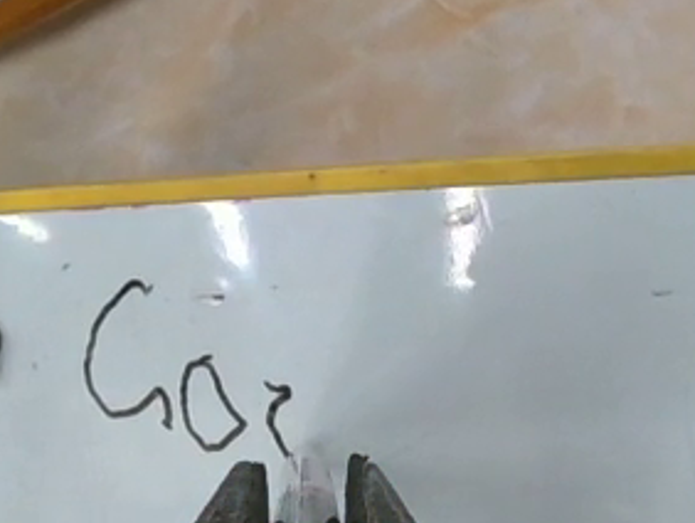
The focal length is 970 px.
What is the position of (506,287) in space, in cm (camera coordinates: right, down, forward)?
(3.6, 0.6, 21.9)

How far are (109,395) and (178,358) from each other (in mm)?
25

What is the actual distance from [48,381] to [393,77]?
231mm

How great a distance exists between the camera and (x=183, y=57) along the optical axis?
485 millimetres

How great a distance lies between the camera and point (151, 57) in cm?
49.3

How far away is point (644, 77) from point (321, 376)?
0.230m

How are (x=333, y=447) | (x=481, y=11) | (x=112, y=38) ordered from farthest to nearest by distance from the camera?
(x=112, y=38) > (x=481, y=11) > (x=333, y=447)

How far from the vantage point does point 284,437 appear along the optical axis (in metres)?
0.240

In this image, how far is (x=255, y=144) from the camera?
0.445 meters

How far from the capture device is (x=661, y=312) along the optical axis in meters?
0.211

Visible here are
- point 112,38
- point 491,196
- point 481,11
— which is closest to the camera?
point 491,196

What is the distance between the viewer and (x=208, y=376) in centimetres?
24.6

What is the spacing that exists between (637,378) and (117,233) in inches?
5.23

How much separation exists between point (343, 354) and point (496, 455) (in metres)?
0.044

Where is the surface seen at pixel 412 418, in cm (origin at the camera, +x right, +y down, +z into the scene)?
(1.6, 3.8, 23.0)

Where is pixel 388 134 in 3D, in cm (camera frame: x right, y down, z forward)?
(1.7, -5.4, 42.4)

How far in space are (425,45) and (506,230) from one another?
242mm

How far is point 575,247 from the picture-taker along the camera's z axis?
0.213 m

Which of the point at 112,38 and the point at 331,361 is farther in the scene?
the point at 112,38

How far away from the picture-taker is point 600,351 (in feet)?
0.707

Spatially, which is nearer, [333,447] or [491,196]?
[491,196]

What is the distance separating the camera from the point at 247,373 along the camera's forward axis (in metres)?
0.241
